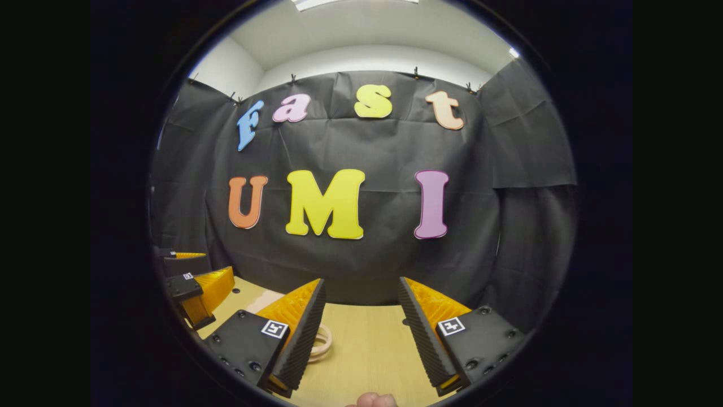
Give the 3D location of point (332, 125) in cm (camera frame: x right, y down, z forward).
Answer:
(-12.3, -53.3, 80.3)

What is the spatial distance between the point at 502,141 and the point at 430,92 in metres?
0.516

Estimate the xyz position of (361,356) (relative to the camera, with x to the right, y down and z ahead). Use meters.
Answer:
(0.012, 0.486, 0.433)

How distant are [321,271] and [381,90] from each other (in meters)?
1.085

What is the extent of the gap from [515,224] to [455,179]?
0.447 metres

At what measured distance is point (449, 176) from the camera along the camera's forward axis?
2.384 ft

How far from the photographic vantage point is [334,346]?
0.477 m

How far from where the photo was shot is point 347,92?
771mm

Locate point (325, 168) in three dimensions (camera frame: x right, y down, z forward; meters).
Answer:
(-0.142, -0.264, 0.782)

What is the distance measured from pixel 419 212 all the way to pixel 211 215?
1196 millimetres

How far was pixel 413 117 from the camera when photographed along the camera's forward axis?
0.757 m

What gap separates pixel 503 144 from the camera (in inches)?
27.90

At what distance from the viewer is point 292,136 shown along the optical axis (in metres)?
0.813

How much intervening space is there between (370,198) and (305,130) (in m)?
0.518

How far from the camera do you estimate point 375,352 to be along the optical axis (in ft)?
1.497

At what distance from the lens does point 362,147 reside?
2.537 ft

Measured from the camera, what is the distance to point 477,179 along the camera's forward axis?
0.765 meters

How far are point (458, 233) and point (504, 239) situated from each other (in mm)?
338
